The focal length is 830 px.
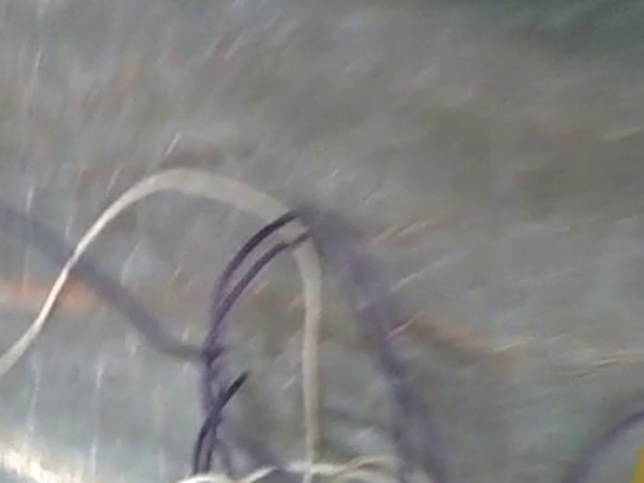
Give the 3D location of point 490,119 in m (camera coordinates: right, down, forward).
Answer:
(0.040, -0.029, 0.199)

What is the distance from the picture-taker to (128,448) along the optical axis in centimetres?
21.8

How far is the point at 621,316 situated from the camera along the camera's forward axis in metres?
0.195

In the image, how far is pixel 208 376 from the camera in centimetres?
21.4

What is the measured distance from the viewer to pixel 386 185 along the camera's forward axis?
0.670 feet

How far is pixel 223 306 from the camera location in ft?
0.698

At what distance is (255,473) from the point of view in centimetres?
21.2

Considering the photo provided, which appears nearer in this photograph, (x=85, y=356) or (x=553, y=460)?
(x=553, y=460)

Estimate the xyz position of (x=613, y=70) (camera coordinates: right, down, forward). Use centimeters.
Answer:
(6.8, -4.0, 19.3)

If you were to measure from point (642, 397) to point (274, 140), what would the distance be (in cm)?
10.6

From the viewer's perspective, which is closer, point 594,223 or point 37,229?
point 594,223

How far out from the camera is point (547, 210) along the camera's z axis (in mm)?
197

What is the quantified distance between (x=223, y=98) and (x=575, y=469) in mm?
123

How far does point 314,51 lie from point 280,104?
1.6cm

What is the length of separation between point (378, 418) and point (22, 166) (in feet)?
0.380

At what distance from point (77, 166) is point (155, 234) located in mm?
29

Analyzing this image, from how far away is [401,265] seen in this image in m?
0.204

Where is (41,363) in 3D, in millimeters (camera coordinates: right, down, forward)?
(-75, 32, 223)

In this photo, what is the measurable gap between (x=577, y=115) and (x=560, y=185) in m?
0.017

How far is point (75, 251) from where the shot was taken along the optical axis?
22.0 cm
